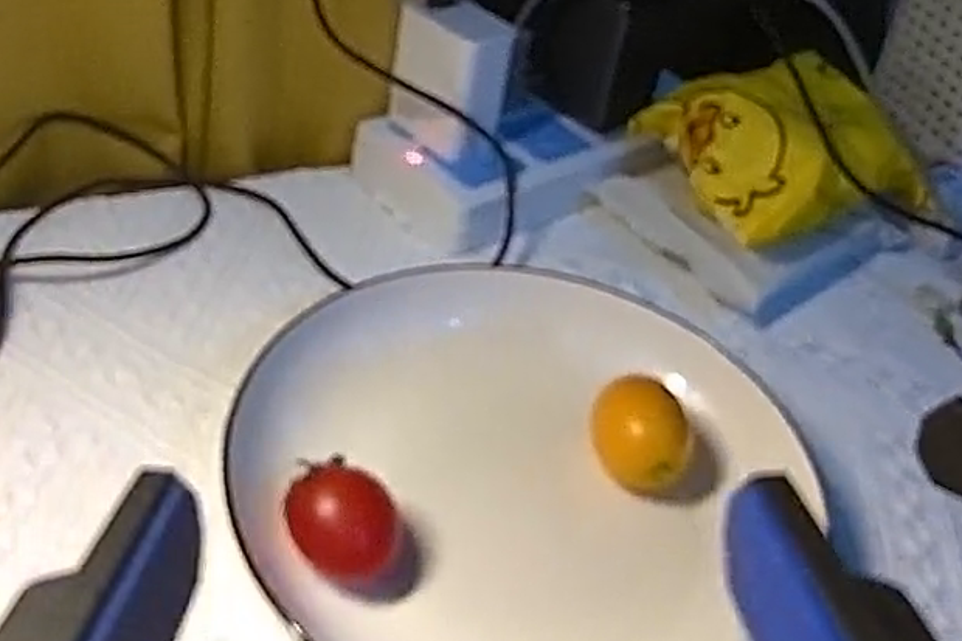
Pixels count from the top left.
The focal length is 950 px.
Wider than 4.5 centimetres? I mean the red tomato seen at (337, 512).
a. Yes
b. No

b.

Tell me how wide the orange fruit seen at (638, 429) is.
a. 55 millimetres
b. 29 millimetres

b.

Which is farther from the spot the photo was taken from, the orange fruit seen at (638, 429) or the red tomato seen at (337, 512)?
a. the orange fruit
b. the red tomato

a.

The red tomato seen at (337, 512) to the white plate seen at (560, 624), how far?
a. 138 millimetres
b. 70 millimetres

b.

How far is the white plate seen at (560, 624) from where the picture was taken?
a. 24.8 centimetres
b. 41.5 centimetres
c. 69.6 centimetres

a.

